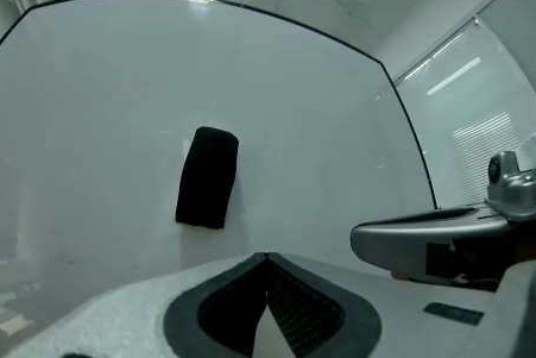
the eraser at pixel (206,176) size along longest axis (cm) = 11.3
the eraser at pixel (206,176) - width (cm) = 5.9
